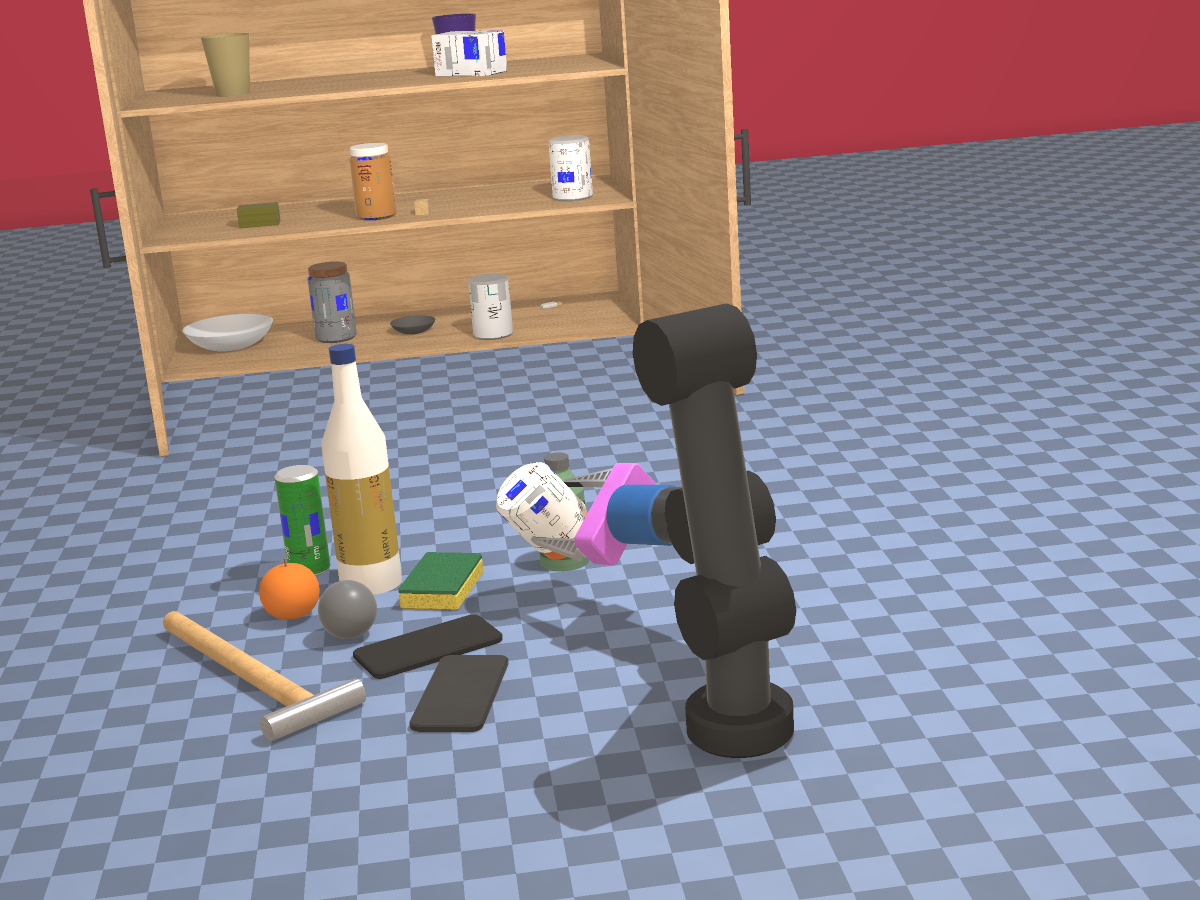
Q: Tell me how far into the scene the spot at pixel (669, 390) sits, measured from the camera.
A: ~1.47m
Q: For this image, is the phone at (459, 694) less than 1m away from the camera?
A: No
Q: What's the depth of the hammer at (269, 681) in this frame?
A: ~1.71m
